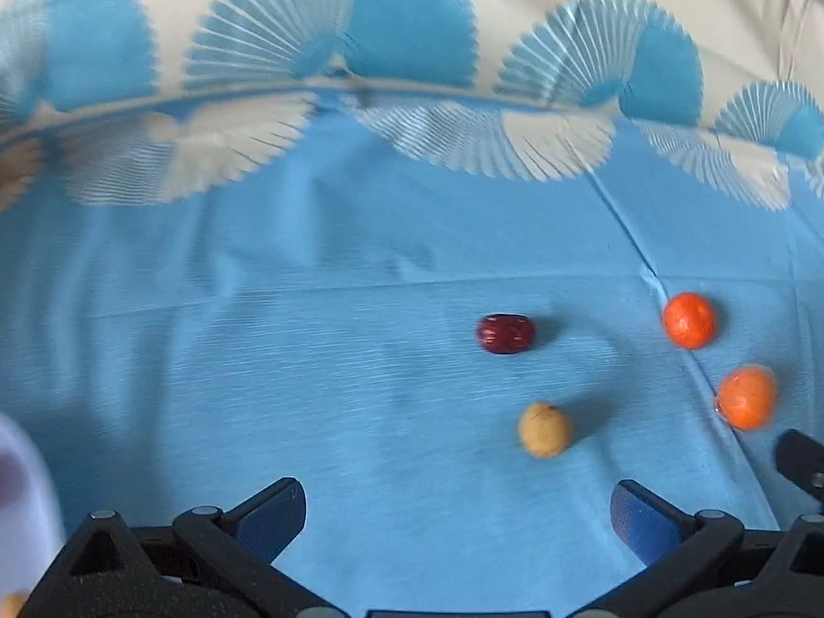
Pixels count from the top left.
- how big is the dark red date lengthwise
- Around 0.033 m.
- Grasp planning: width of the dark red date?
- Around 0.022 m.
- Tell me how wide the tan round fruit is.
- Around 0.027 m.
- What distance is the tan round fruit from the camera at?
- Around 0.215 m.
